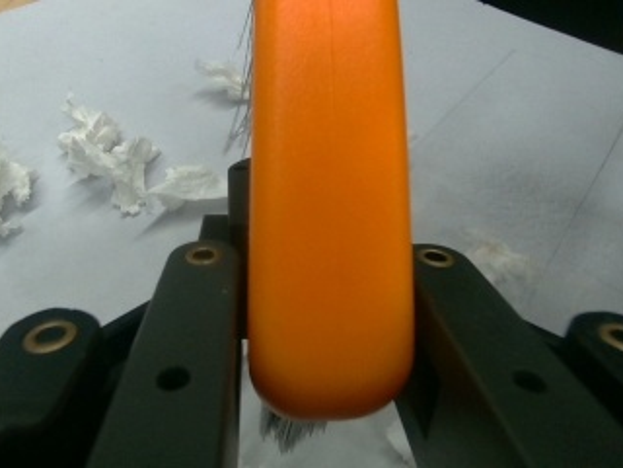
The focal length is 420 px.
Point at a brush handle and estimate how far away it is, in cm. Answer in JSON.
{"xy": [331, 260], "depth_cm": 7.1}
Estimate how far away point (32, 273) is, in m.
0.185
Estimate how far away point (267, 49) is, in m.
0.079
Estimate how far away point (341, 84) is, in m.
0.077
